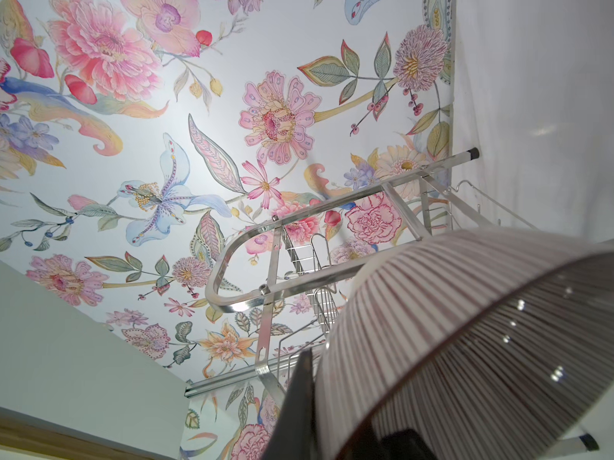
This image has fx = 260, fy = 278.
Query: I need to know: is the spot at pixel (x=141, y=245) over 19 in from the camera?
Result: yes
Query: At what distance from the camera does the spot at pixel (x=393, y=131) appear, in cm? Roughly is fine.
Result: Maybe 48 cm.
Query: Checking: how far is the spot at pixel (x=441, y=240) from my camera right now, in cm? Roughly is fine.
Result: Its depth is about 8 cm.
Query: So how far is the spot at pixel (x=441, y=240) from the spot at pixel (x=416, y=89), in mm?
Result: Approximately 449 mm.
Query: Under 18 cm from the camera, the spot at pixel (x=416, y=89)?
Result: no
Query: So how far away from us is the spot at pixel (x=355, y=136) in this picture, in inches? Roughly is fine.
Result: Somewhere near 19 in.
